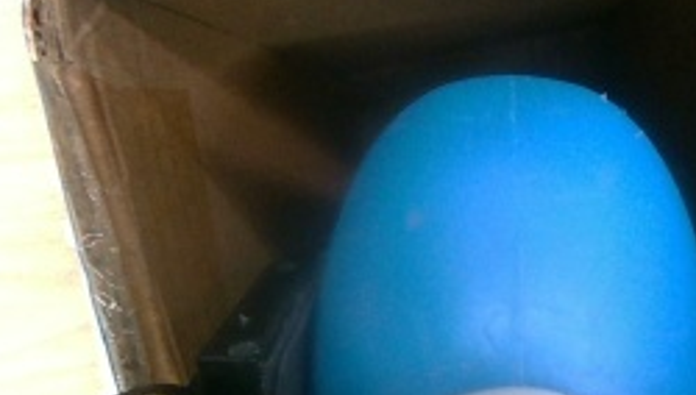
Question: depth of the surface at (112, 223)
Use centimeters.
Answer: The surface at (112, 223) sits about 8.1 centimetres away.

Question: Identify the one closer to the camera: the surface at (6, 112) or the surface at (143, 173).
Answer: Pretty sure it's the surface at (143, 173).

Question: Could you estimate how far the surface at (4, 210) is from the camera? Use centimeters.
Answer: The surface at (4, 210) sits about 28.6 centimetres away.

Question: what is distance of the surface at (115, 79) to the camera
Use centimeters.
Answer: Maybe 8.4 centimetres.

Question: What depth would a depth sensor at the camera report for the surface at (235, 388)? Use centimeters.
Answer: It's about 7.3 centimetres away.

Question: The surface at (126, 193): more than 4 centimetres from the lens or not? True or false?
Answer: True

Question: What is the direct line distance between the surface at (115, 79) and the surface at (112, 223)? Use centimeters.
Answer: It's about 1.9 centimetres.

